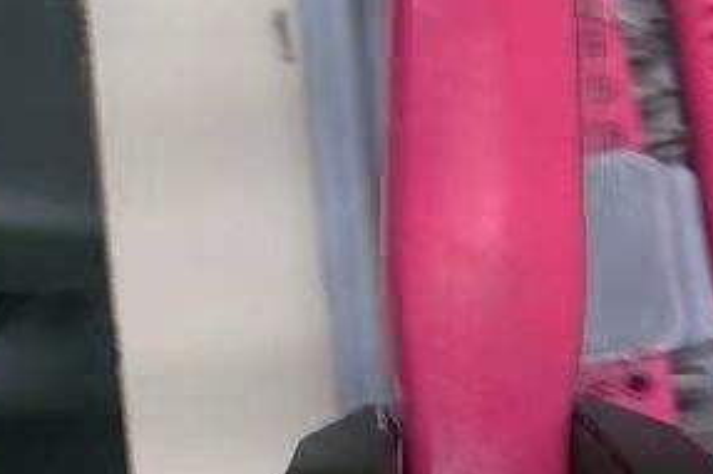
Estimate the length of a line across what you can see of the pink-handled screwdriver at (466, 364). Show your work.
Physical size ≈ 1.7 cm
Edges: (396, 365), (578, 364)
Size in the image = √((578 - 396)² + (365 - 364)²) = 182 px
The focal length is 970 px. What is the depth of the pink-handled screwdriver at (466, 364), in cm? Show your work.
Distance = focal length · physical size / size in the image = 970 · 1.7 / 182 = 9.1 cm
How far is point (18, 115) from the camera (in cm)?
27.5
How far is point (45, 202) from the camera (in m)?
0.286
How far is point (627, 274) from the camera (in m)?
0.144
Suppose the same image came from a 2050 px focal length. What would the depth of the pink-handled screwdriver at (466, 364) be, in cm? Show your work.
Distance = focal length · physical size / size in the image = 2050 · 1.7 / 182 = 19.1 cm
